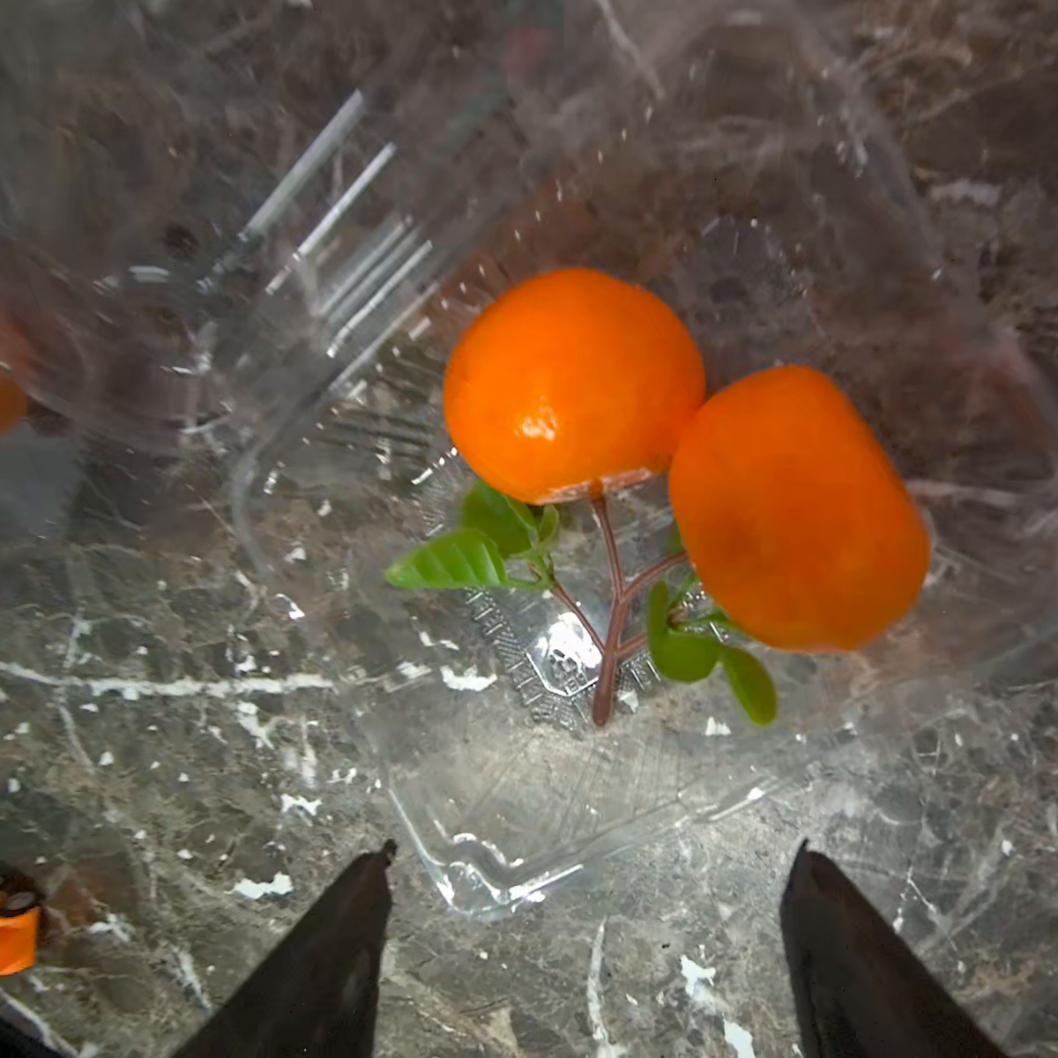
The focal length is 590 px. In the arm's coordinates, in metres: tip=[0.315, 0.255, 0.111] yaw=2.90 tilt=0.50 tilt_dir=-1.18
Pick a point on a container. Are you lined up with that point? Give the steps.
Container: pixel (665, 145)
Where the gripper would land: (681, 693)
Offset right in the image ~ -0.006 m
Offset up in the image ~ 0.152 m
Image right, in the arm's axes = (cos(yaw), sin(yaw)) = (cos(2.90), sin(2.90)) = (-0.971, 0.239)
Image up, in the arm's axes = (-sin(yaw), cos(yaw)) = (-0.239, -0.971)
Move = offset right * image right + offset up * image up = -0.006 * (-0.971, 0.239) + 0.152 * (-0.239, -0.971) = (-0.031, -0.149) m
Goal = tip + move = (0.315, 0.255) + (-0.031, -0.149) = (0.284, 0.106) m
Distance to move = sqrt((-0.031)**2 + (-0.149)**2) = 0.152 m
Lined up (within 0.02 m)? 0.152 >= 0.02, so no
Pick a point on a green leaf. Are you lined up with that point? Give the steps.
Green leaf: pixel (753, 685)
Where the gripper would land: (681, 693)
Offset right in the image ~ 0.023 m
Offset up in the image ~ 0.016 m
Image right, in the arm's axes = (cos(yaw), sin(yaw)) = (cos(2.90), sin(2.90)) = (-0.971, 0.239)
Image up, in the arm's axes = (-sin(yaw), cos(yaw)) = (-0.239, -0.971)
Move = offset right * image right + offset up * image up = 0.023 * (-0.971, 0.239) + 0.016 * (-0.239, -0.971) = (-0.026, -0.010) m
Goal = tip + move = (0.315, 0.255) + (-0.026, -0.010) = (0.289, 0.245) m
Distance to move = sqrt((-0.026)**2 + (-0.010)**2) = 0.028 m
Lined up (within 0.02 m)? 0.028 >= 0.02, so no
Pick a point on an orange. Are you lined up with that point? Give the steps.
Orange: pixel (794, 509)
Where the gripper would land: (681, 693)
Offset right in the image ~ 0.031 m
Offset up in the image ~ 0.055 m
Image right, in the arm's axes = (cos(yaw), sin(yaw)) = (cos(2.90), sin(2.90)) = (-0.971, 0.239)
Image up, in the arm's axes = (-sin(yaw), cos(yaw)) = (-0.239, -0.971)
Move = offset right * image right + offset up * image up = 0.031 * (-0.971, 0.239) + 0.055 * (-0.239, -0.971) = (-0.043, -0.046) m
Goal = tip + move = (0.315, 0.255) + (-0.043, -0.046) = (0.272, 0.209) m
Distance to move = sqrt((-0.043)**2 + (-0.046)**2) = 0.063 m
Lined up (within 0.02 m)? 0.063 >= 0.02, so no
